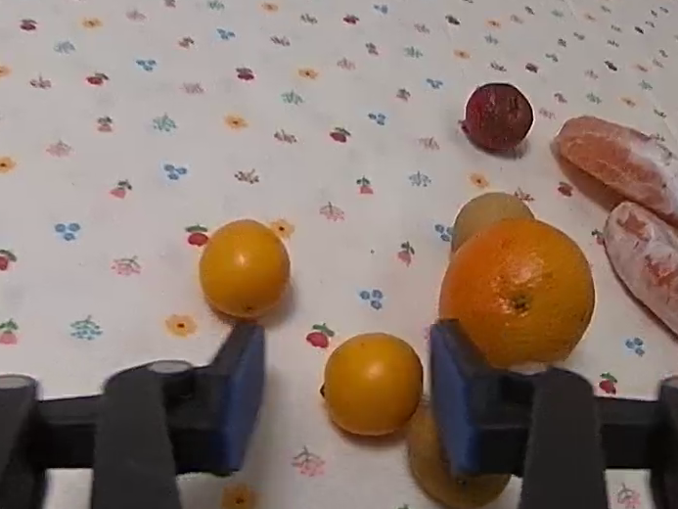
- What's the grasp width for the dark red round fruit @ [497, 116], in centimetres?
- 2.7 cm
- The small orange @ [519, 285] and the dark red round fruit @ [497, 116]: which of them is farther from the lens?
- The dark red round fruit
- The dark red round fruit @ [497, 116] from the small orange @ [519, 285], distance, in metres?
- 0.104 m
